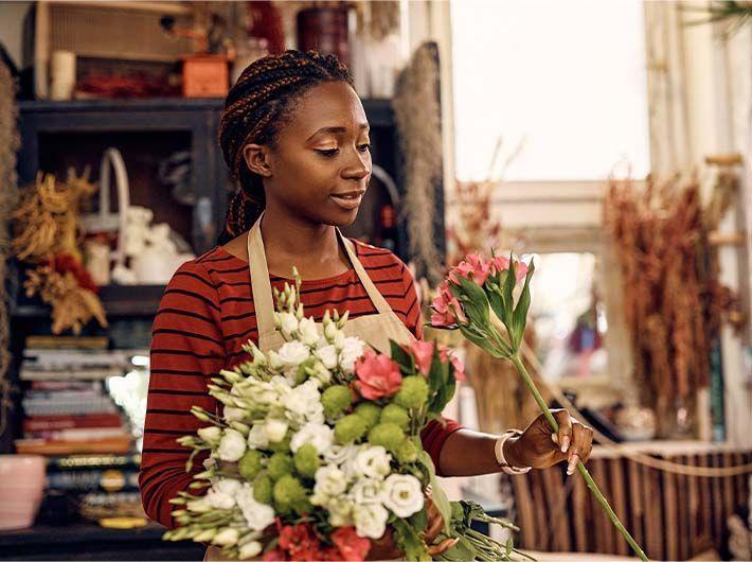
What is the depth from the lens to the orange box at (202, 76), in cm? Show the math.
Opposite edges: (181, 76), (229, 76)
Physical size parallel to the image plane ≈ 14.7 cm
Size in pixels = 229 - 181 = 48 px
Focal length ≈ 1030 px
Depth = focal length * physical size / size in pixels = 1030 * 14.7 / 48 = 315.4 cm
